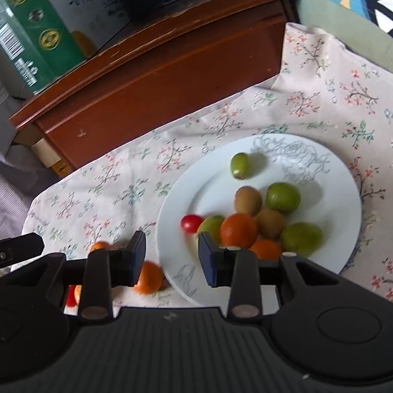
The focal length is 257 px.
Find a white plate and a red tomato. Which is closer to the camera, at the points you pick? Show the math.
White plate: at (342, 165), depth ≈ 20.8 cm
Red tomato: at (190, 223), depth ≈ 24.9 cm
Depths: 20.8 < 24.9
Closer to the camera: white plate
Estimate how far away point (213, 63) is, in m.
0.339
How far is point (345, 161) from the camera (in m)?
0.224
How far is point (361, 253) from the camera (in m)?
0.159
